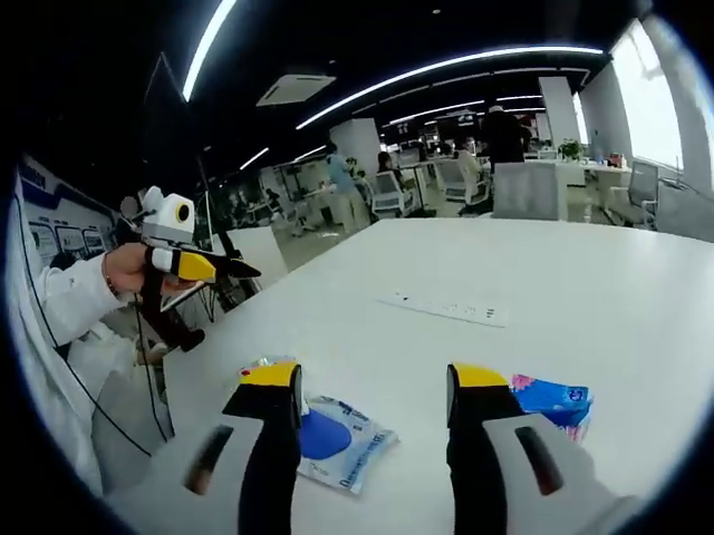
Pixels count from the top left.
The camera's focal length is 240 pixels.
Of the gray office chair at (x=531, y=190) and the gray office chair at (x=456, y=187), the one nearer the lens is the gray office chair at (x=531, y=190).
